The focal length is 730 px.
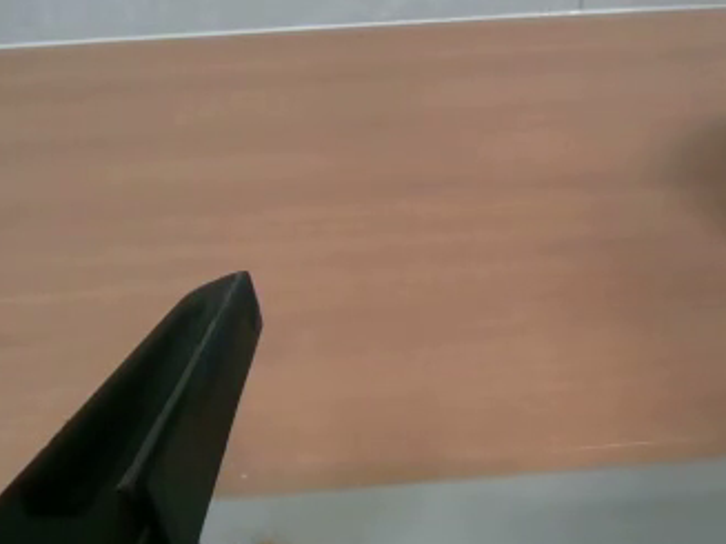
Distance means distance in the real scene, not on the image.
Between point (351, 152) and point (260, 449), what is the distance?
296 mm

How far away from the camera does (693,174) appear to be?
1.737 feet

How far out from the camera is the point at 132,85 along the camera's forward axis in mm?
747

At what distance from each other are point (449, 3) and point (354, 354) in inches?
20.37

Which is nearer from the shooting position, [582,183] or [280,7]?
[582,183]

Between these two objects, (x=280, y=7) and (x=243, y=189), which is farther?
(x=280, y=7)

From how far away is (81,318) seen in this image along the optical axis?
48.0 centimetres

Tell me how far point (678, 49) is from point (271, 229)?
0.462m

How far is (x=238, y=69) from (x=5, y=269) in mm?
320

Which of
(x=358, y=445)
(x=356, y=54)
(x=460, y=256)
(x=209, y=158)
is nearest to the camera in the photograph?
(x=358, y=445)

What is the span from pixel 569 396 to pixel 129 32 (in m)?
0.667

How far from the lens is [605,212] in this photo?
1.652ft

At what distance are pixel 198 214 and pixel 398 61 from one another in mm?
289

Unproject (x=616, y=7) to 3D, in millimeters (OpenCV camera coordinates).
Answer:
(283, -296, 794)

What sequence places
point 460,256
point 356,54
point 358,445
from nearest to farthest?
point 358,445 < point 460,256 < point 356,54

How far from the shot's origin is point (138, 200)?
1.911ft

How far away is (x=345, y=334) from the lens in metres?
0.438

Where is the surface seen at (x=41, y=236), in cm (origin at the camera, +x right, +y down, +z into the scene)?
(-22.6, -2.4, 55.9)

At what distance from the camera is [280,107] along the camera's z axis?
2.231ft

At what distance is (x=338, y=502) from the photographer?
36.7 cm

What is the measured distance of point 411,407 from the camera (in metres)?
0.389

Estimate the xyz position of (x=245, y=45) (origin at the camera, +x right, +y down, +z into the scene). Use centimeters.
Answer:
(-11.8, -23.6, 80.3)

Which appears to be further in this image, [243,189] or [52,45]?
[52,45]
